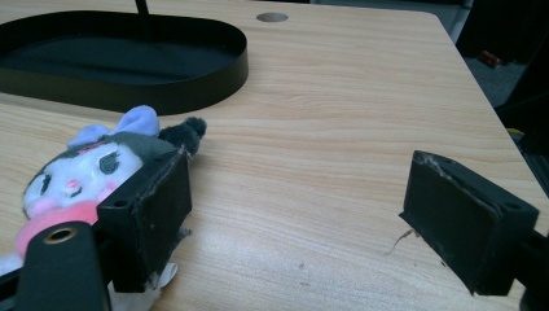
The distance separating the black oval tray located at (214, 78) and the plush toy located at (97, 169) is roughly 13.4 centimetres.
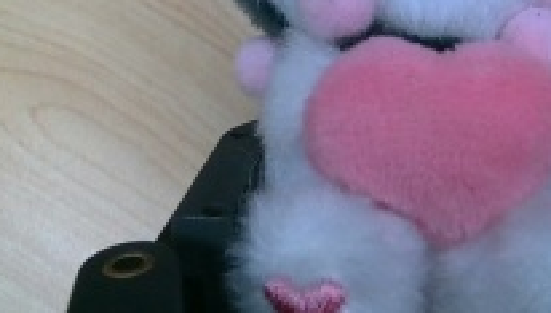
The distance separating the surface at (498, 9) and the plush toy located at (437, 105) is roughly 1.4 centimetres.
